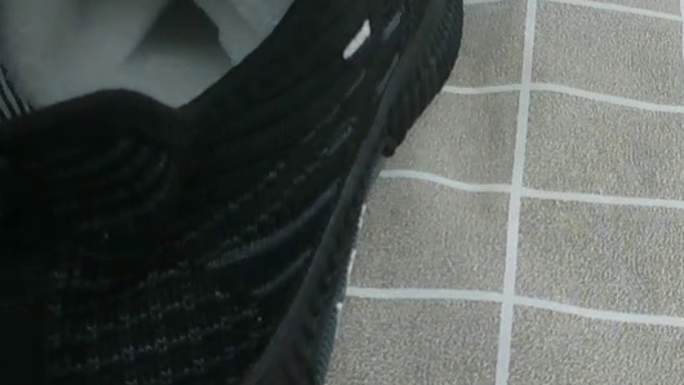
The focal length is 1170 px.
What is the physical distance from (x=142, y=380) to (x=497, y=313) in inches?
3.93

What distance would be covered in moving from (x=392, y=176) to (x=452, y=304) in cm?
4.8

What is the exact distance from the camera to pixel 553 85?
343 millimetres

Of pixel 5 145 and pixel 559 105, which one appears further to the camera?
pixel 559 105

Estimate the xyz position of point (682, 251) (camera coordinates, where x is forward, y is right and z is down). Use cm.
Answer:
(29.1, 8.6, 1.5)

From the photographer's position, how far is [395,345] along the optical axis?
0.27 metres

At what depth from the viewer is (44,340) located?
0.665 feet

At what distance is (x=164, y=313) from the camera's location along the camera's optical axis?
209 mm

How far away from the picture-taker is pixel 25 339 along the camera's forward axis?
0.663 ft

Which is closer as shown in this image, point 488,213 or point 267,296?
point 267,296

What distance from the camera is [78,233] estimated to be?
195mm

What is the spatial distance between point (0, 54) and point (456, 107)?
0.435 feet

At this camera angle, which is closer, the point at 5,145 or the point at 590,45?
the point at 5,145

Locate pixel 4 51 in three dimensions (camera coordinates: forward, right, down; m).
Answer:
(0.255, -0.070, -0.030)

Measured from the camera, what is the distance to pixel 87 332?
0.20 meters

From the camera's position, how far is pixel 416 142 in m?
0.33

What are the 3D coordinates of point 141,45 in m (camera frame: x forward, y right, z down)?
(0.254, -0.042, -0.031)

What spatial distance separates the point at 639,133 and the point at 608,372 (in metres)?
0.09

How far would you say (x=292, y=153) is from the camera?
0.22m

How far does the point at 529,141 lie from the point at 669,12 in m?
0.08
